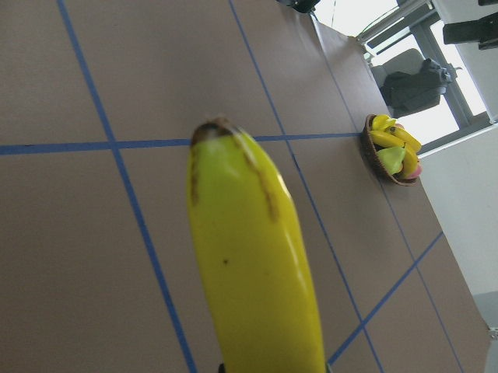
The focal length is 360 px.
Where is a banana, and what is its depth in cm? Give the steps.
Position in the image: (244, 223)
Edge pixels: (198, 262), (301, 238)
Size in the image = √((301 - 198)² + (262 - 238)²) = 106 px
Actual size ≈ 3.3 cm
Depth = focal length · actual size / size in the image = 360 · 3.3 / 106 = 11.2 cm
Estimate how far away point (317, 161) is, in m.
0.770
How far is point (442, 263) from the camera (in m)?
1.098
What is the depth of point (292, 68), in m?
0.841
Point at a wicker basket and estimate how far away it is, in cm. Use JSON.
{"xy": [367, 144], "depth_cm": 96.7}
